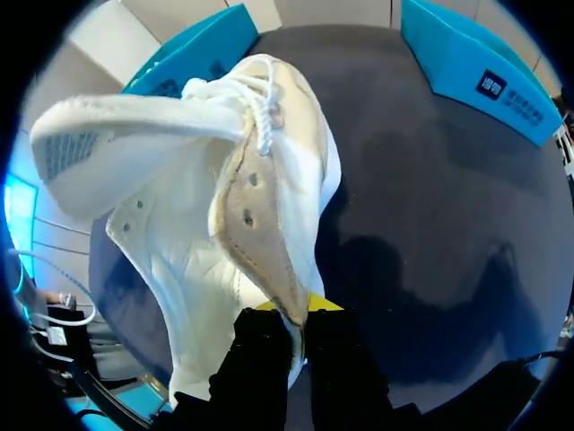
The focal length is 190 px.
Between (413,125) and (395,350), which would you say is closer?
(395,350)

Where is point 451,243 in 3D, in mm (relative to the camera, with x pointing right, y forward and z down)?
(177, 167, 27)

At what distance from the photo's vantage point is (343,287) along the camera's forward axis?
0.187 metres

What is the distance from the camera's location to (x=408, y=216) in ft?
0.609

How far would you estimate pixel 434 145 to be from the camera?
192 mm

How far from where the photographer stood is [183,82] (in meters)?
0.253

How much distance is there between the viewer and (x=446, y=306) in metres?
0.153

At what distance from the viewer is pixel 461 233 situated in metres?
0.165

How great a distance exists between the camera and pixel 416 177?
191mm

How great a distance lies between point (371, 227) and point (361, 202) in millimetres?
30

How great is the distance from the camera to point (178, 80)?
0.245m

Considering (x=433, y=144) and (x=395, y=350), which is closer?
(x=395, y=350)

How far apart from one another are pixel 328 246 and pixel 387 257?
66 mm

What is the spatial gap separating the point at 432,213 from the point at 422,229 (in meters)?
0.024

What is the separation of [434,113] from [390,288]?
0.861 feet

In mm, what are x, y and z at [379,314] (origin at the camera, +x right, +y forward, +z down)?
(86, 172, 100)

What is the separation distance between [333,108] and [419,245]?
0.214m

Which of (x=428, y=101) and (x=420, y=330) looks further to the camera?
(x=428, y=101)

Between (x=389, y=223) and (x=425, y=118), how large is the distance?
17.7 cm

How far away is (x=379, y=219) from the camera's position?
0.193 m

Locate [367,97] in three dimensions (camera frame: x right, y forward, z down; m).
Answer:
(0.102, 0.227, -0.186)
